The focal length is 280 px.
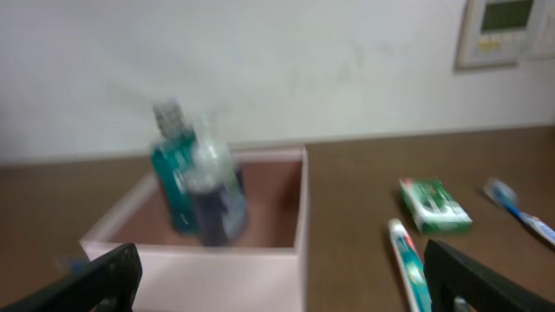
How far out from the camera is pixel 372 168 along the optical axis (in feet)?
1.653

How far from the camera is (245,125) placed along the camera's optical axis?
0.630 meters

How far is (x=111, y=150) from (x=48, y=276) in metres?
0.384

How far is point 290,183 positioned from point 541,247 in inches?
11.76

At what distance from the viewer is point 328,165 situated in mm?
528

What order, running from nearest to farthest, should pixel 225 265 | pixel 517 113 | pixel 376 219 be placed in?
1. pixel 225 265
2. pixel 376 219
3. pixel 517 113

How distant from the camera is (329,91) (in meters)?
0.588

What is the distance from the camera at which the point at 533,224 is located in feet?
1.083

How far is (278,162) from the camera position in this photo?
0.393 meters

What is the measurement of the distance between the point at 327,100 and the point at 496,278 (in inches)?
21.77

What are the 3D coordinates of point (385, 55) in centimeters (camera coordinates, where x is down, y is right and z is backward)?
(-19.6, 21.8, -55.3)

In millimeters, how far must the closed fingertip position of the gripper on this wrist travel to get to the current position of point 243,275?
152

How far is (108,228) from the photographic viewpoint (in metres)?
0.273

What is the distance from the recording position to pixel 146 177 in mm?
550

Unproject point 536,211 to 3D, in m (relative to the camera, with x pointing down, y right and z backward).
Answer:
(0.074, 0.341, -0.364)

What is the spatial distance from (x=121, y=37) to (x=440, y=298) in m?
0.649

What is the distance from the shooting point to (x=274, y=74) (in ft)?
1.893

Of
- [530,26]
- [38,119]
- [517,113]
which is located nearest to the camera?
[530,26]

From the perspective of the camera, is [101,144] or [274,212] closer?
[274,212]

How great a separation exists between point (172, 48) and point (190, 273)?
0.469 metres

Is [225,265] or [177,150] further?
[177,150]

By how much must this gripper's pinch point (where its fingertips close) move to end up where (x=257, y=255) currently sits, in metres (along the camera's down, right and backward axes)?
(0.043, -0.013, -0.124)

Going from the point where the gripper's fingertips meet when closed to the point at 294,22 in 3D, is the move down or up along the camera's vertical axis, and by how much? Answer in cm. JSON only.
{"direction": "up", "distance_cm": 28.6}

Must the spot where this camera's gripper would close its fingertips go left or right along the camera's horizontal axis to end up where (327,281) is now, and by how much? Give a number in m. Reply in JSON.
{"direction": "right", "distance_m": 0.056}

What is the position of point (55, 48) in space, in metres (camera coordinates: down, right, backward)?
(-0.218, -0.447, -0.567)

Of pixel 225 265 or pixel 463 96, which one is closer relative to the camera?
pixel 225 265

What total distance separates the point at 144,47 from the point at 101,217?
1.110 feet
